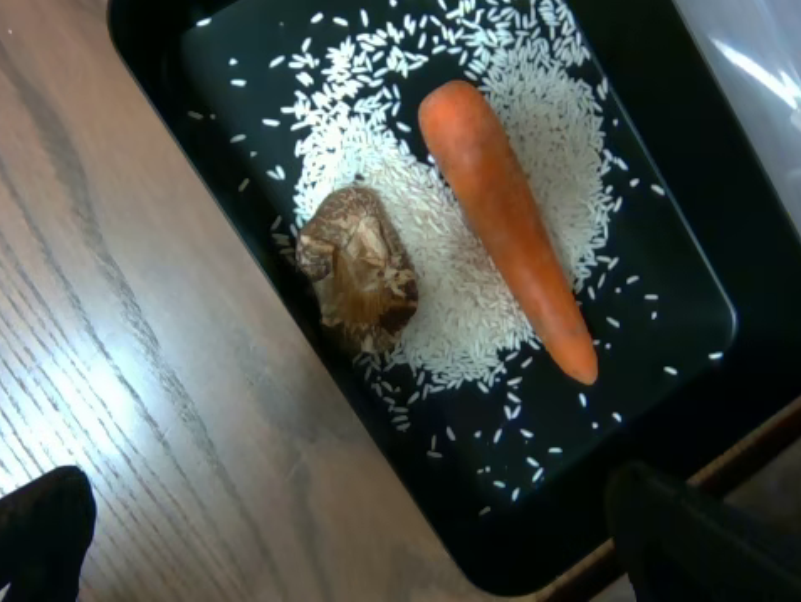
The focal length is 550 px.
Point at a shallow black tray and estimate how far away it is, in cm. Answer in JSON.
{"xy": [744, 306], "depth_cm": 25.3}
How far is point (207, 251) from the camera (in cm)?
22.7
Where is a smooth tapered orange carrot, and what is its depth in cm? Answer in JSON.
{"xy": [465, 137], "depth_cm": 21.0}
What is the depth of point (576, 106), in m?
0.242
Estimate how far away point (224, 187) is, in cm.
22.3
